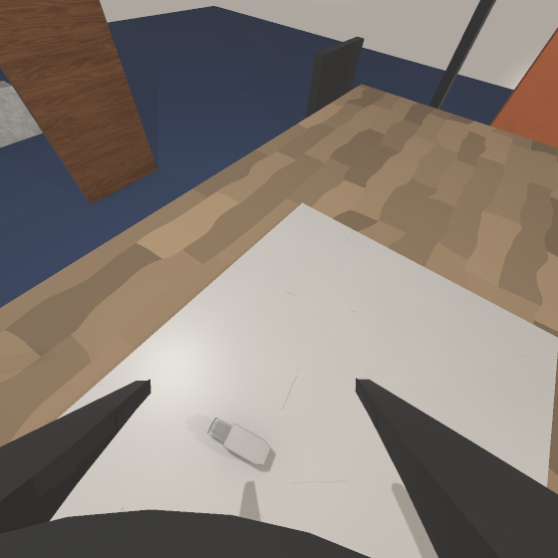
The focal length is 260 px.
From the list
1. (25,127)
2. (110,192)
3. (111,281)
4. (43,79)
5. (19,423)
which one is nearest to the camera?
(19,423)

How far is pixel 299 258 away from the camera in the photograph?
1.004 feet

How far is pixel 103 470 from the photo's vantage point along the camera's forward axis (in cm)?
18.2

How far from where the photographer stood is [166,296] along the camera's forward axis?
26.8 cm

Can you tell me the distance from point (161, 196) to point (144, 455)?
1.551 metres

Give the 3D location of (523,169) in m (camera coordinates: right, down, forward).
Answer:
(0.445, -0.199, 0.468)

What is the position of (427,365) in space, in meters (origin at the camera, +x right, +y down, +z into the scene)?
(0.140, 0.081, 0.242)

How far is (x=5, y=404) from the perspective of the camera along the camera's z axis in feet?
0.666

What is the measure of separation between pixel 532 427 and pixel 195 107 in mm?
2672

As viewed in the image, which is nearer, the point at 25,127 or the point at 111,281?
the point at 111,281

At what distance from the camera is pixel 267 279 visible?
0.937 ft

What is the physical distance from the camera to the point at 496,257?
33.5 centimetres

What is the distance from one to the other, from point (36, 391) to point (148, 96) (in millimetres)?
2780

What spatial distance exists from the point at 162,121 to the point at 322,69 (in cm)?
124.1

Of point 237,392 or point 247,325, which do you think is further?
point 247,325

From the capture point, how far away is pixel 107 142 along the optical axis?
131.4cm

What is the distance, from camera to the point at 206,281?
0.925ft

